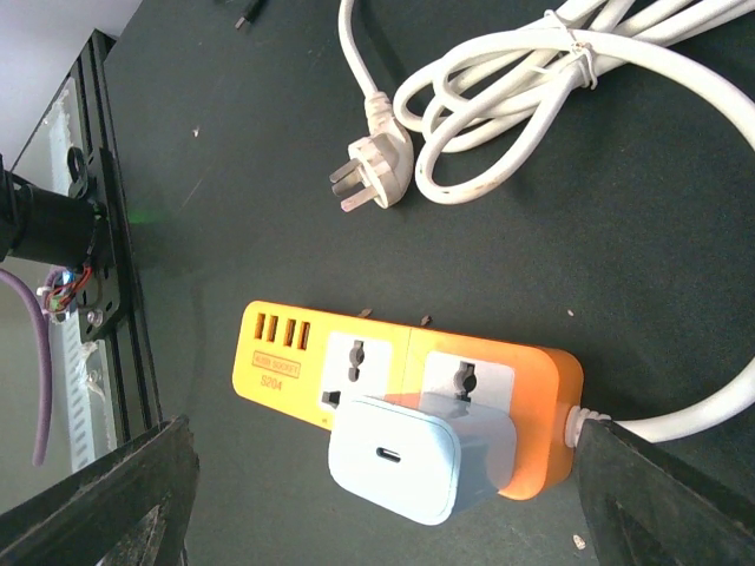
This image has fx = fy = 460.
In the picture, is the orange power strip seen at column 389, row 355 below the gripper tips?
no
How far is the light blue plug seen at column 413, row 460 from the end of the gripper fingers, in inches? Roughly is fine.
approx. 1 inch
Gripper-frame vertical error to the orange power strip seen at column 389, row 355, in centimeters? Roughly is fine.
3 centimeters down
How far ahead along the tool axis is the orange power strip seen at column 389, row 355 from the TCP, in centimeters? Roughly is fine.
approx. 8 centimeters
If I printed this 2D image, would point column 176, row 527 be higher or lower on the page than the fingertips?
lower
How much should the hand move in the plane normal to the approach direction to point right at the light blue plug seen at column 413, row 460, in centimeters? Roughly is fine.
1 centimeter right / 2 centimeters down
